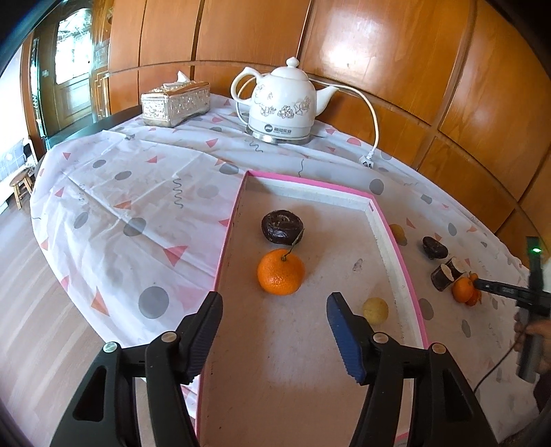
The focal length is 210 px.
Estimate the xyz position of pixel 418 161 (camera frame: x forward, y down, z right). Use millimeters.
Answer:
(437, -206, 383)

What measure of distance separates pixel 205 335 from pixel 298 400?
0.342ft

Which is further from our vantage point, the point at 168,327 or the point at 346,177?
the point at 346,177

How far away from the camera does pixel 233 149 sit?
365 millimetres

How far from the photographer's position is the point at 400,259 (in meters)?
0.209

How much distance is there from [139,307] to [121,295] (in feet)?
0.086

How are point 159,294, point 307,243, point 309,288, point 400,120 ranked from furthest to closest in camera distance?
point 400,120 > point 307,243 > point 309,288 > point 159,294

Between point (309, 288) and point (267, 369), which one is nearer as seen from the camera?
point (267, 369)

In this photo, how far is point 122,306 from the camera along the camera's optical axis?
15.5cm

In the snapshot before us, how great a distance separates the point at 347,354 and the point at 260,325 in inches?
3.97

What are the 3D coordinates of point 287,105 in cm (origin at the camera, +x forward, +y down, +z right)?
(35.9, -26.7, 2.7)

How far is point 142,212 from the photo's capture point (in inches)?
8.93

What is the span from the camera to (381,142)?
459 mm

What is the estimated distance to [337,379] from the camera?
5.56 inches

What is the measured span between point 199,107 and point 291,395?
2.081 feet

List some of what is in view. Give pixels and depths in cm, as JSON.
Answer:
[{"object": "dark round fruit", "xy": [281, 227], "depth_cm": 21.4}, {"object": "white electric kettle", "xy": [282, 107], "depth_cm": 36.2}, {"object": "small yellow fruit", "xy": [375, 310], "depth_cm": 16.9}, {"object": "pink-rimmed tray", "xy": [401, 261], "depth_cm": 20.6}, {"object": "silver tissue box", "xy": [176, 102], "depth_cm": 39.4}]

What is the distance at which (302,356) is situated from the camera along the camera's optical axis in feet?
0.500

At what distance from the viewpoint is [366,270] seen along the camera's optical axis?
22.4cm
